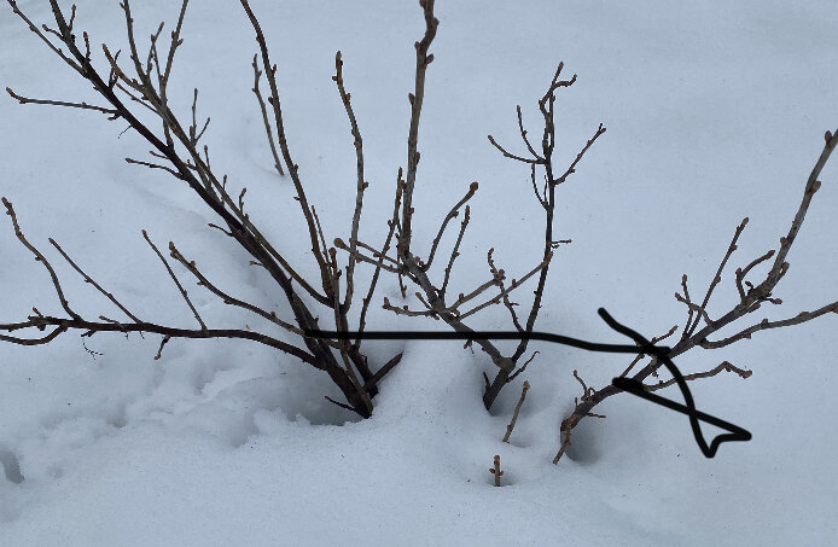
Input: Could you estimate how far the small twig sticking out of snow at 516,412 is from the camera? Answer in a sentence.
Output: The small twig sticking out of snow at 516,412 has a depth from the camera of 120.8 cm.
Input: Teleop here, how wide is the bare branch at 63,104 so I can set the jaws? Answer in a sentence.
Output: The width across the bare branch at 63,104 works out to 0.7 cm.
Input: Before the grasp: does the brown branch at 359,174 fit within a 2.2 cm grip aperture?
Output: yes
Input: what length is the small twig sticking out of snow at 516,412
Answer in a sentence.
Output: End to end, the small twig sticking out of snow at 516,412 spans about 9.2 cm.
Input: Give me the longest visible dimension of the bare branch at 63,104. Answer in a sentence.
Output: A ruler laid along the bare branch at 63,104 would read about 15.6 cm.
Input: For this image, determine the depth of the bare branch at 63,104. Answer in a sentence.
Output: From the lens, the bare branch at 63,104 is about 108.6 cm away.
Input: How much length does the brown branch at 359,174 have? Answer in a sentence.
Output: The object referred to as the brown branch at 359,174 is roughly 34.0 cm long.
